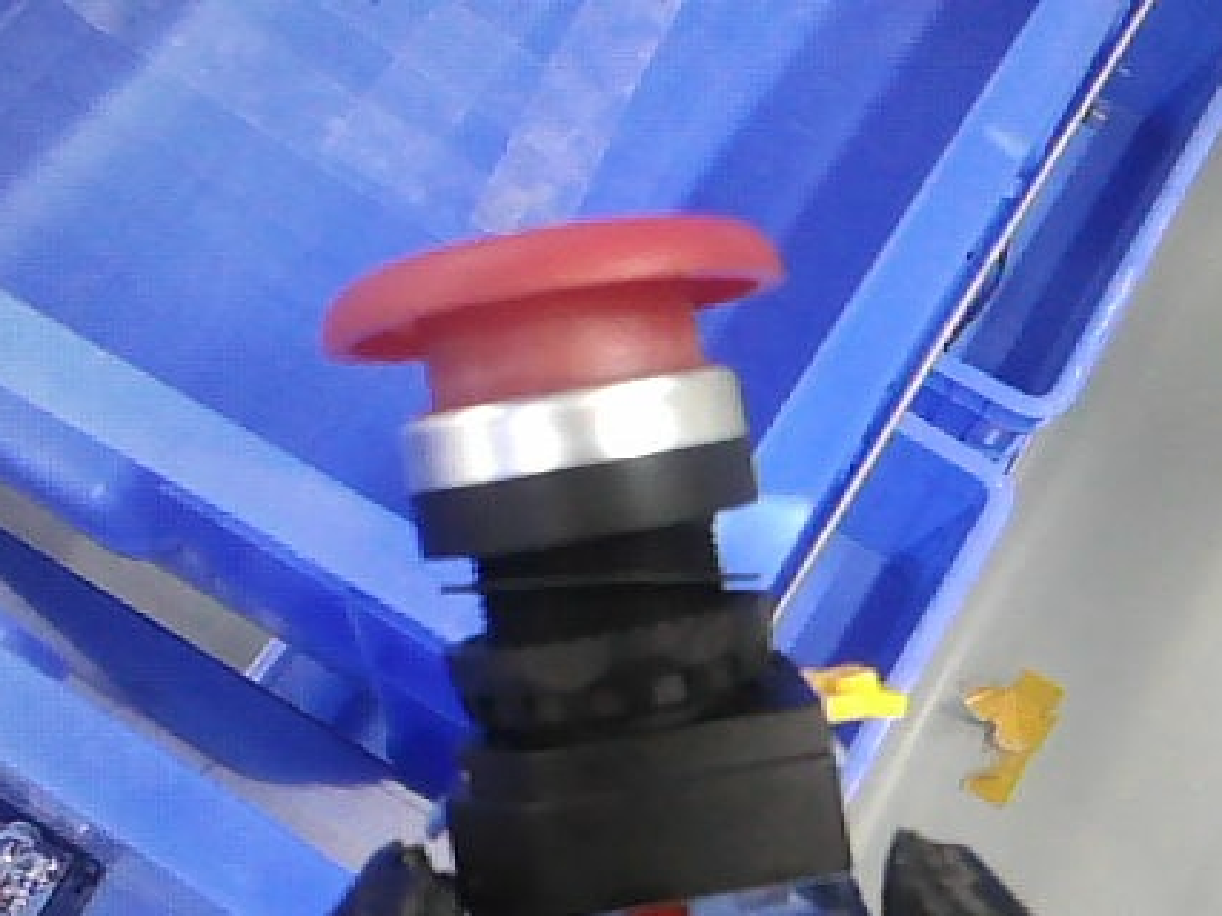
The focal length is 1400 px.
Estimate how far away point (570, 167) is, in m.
0.471
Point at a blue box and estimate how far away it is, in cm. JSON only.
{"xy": [115, 427], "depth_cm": 24.7}
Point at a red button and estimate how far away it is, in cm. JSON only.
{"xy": [559, 301], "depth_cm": 11.5}
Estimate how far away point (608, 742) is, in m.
0.118
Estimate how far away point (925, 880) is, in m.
0.112
